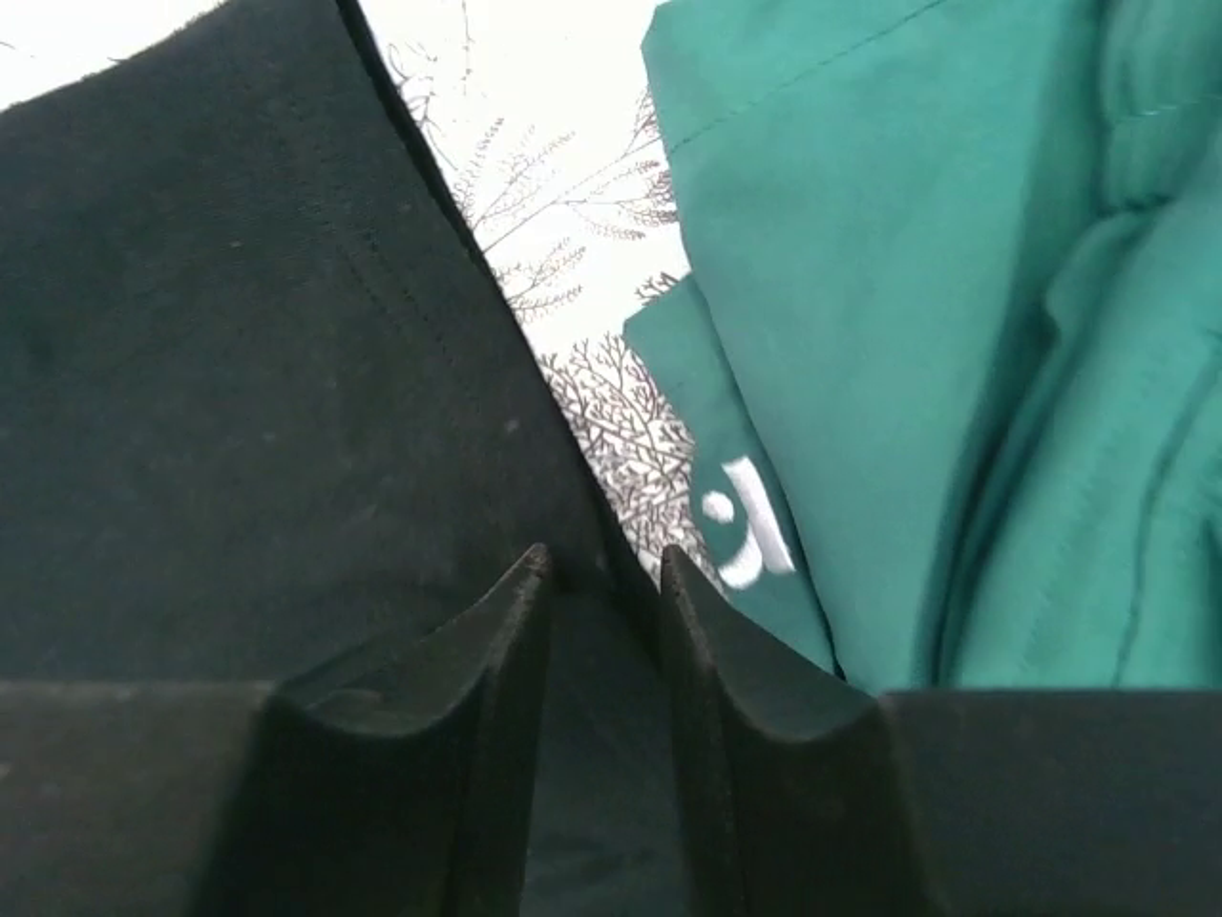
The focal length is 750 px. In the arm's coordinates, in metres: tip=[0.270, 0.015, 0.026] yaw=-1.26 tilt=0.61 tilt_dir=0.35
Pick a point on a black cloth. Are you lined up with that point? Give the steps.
Black cloth: at (287, 438)
Spot straight below the gripper: (607, 536)
Offset right in the image ≈ -0.068 m
Offset up in the image ≈ 0.022 m
Image right, in the arm's axes = (cos(yaw), sin(yaw)) = (cos(-1.26), sin(-1.26)) = (0.306, -0.952)
Image up, in the arm's axes = (-sin(yaw), cos(yaw)) = (0.952, 0.306)
Move = offset right * image right + offset up * image up = -0.068 * (0.306, -0.952) + 0.022 * (0.952, 0.306) = (0.000, 0.071) m
New position = tip + move = (0.270, 0.015) + (0.000, 0.071) = (0.270, 0.086) m
Length of the move = sqrt(0.000^2 + 0.071^2) = 0.071 m
Lined up (within 0.02 m)? 0.071 >= 0.02, so no
